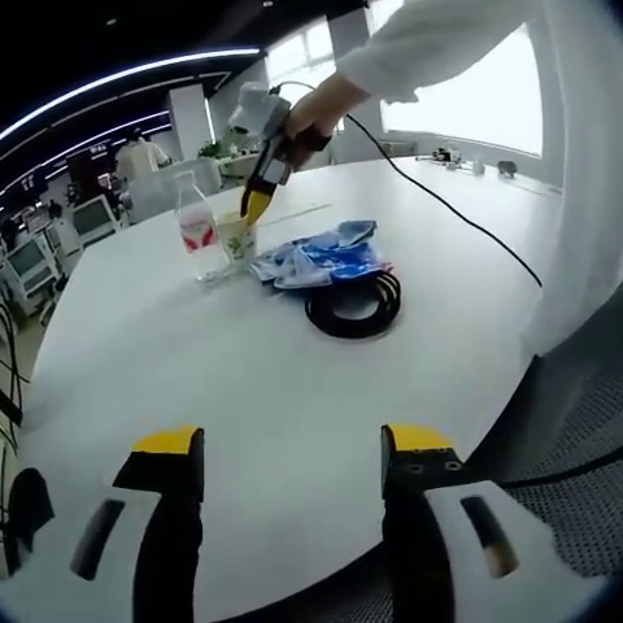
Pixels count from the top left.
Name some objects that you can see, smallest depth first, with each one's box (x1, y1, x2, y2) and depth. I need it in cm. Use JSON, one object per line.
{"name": "coiled black cable", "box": [305, 271, 401, 339], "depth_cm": 31.8}
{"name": "blue plastic bag", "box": [249, 221, 387, 289], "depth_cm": 36.1}
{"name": "clear plastic bottle", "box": [175, 171, 228, 282], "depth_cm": 36.6}
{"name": "paper cup", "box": [217, 212, 256, 263], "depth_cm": 41.7}
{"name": "computer monitor", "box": [73, 196, 118, 245], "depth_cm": 201.7}

